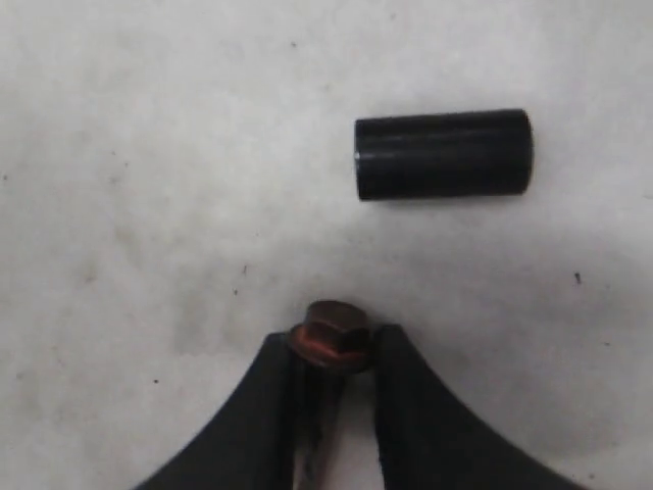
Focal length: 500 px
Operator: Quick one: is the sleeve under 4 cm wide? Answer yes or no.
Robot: Yes
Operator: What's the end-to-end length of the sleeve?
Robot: 3.5 cm
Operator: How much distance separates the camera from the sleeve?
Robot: 10.0 cm
